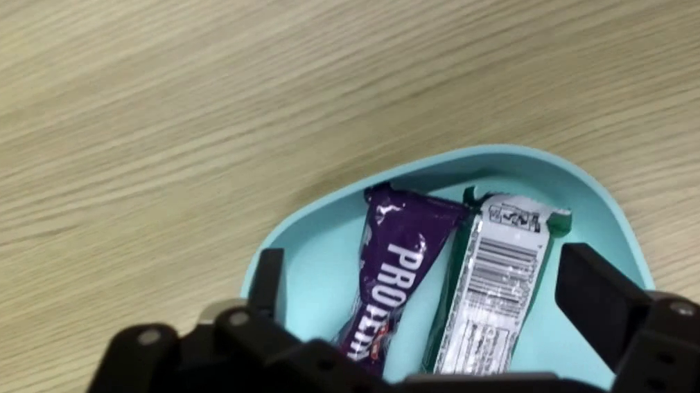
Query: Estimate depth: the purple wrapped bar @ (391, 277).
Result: I'd say 22.9 cm.
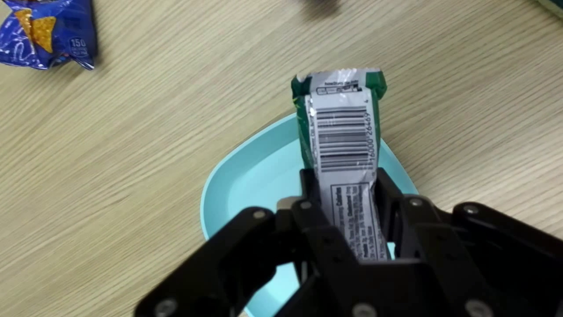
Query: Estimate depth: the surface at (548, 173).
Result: I'd say 25.5 cm.
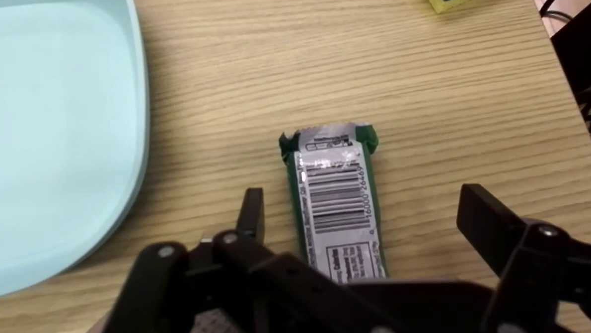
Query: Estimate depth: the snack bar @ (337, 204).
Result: I'd say 16.5 cm.
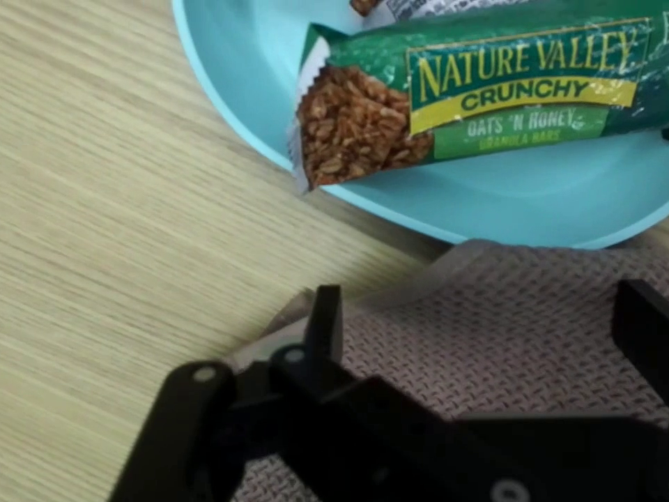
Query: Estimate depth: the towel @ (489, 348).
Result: I'd say 17.8 cm.
